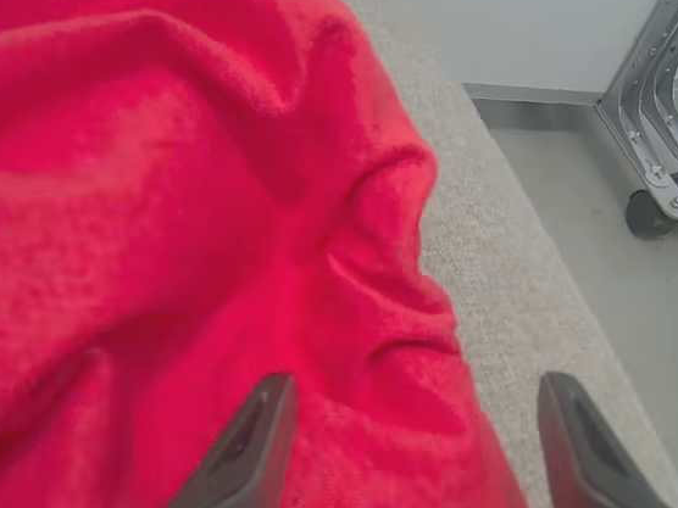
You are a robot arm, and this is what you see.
Operator: Is the point at (642,345) in front of the point at (331,65), as seen from the camera?
Robot: no
Operator: the depth at the point at (648,208)?
Robot: 27.2 in
Operator: Determine whether the point at (344,319) is positioned at a distance of less than 11 in from the camera.
Robot: yes
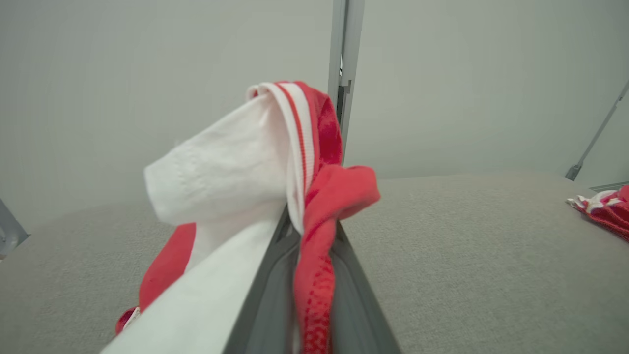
Operator: Is the point at (531,80) in front of the point at (474,220), as seen from the camera?
Robot: no
Operator: the depth at the point at (177,122)?
Robot: 24.6 in
Operator: Determine whether the point at (190,50) is positioned at a distance of less than 16 in from the camera.
Robot: no
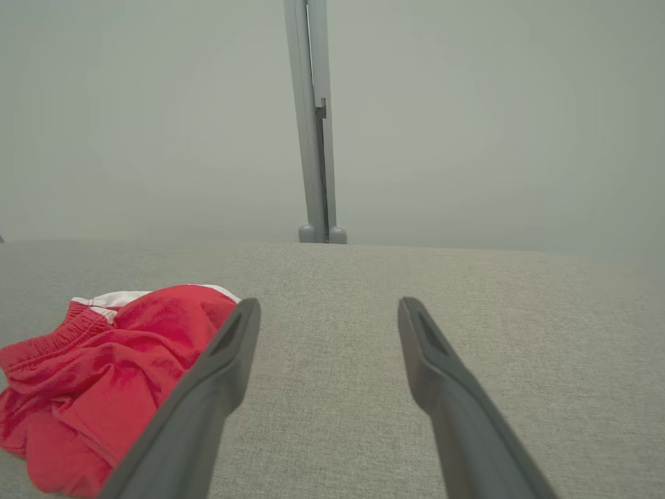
Operator: Is the point at (142,111) in front of the point at (100,227), as seen from the camera?
Robot: yes
Operator: the depth at the point at (618,436)?
Robot: 8.2 in
Operator: Determine whether the point at (396,231) is positioned at a distance of less than 50 in from the camera.
Robot: yes
